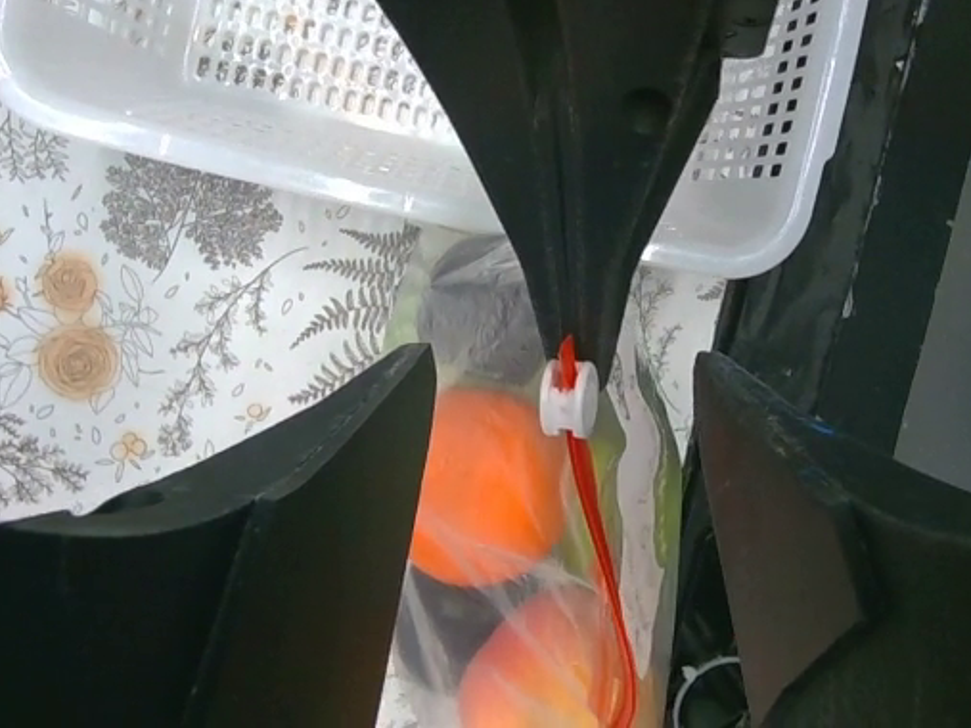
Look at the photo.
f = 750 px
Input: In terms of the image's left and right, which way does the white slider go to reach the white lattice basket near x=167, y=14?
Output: left
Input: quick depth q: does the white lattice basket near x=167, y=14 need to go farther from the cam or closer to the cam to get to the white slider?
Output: closer
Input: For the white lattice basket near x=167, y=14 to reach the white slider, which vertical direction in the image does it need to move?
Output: down
